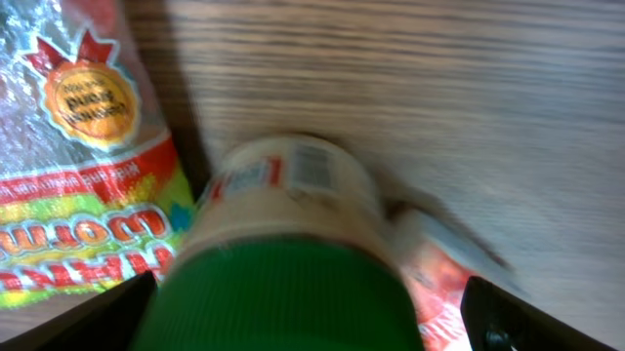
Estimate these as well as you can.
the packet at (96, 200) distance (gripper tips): 7.3 centimeters
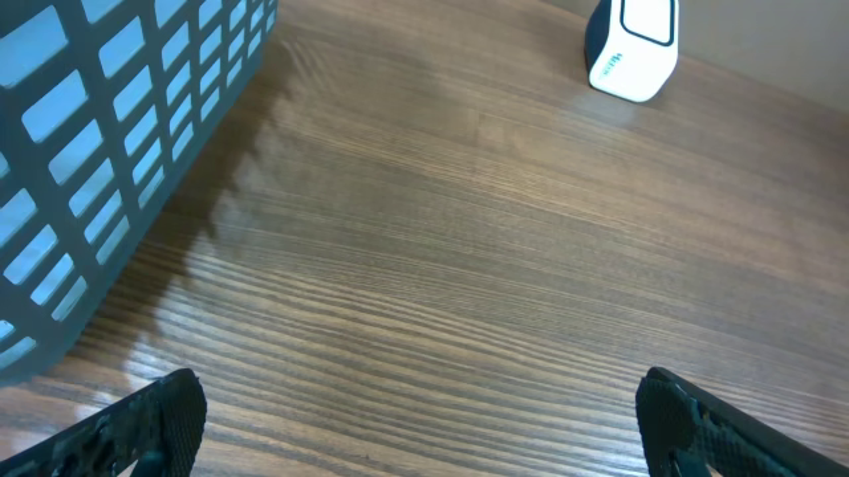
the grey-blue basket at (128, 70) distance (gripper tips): 17.4 centimeters
